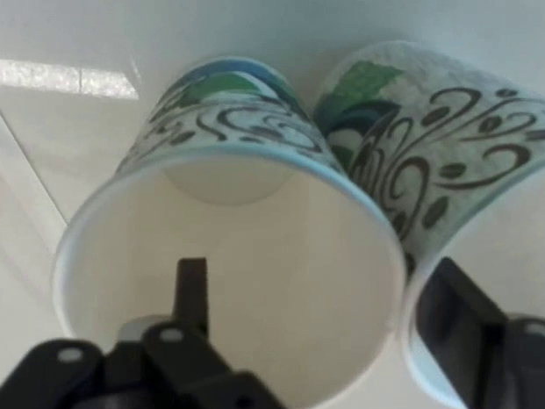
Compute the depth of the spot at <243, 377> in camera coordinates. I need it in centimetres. Its depth is about 10.2 centimeters.
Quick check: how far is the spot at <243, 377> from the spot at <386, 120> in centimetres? approx 12.0 centimeters
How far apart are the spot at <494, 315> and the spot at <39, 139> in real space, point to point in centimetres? It's about 18.4 centimeters.
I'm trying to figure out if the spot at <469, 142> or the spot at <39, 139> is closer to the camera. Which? The spot at <469, 142> is nearer.
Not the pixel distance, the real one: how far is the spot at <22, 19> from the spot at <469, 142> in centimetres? Estimated: 15.8 centimeters.
